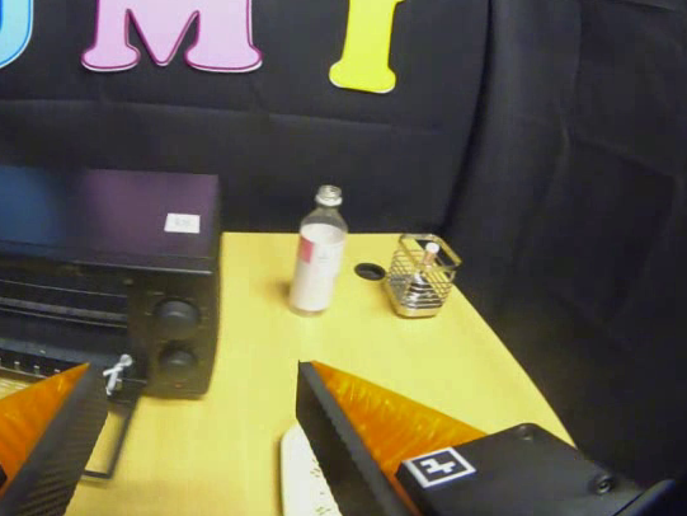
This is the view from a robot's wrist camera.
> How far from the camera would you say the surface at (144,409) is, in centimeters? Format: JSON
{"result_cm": 36.9}
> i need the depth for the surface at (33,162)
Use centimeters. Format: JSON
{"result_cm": 64.8}
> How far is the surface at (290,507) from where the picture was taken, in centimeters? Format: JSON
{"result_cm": 29.8}
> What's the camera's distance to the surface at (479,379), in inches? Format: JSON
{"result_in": 19.0}
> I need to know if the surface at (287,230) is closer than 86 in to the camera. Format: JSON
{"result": true}
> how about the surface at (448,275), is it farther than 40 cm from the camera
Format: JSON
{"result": true}
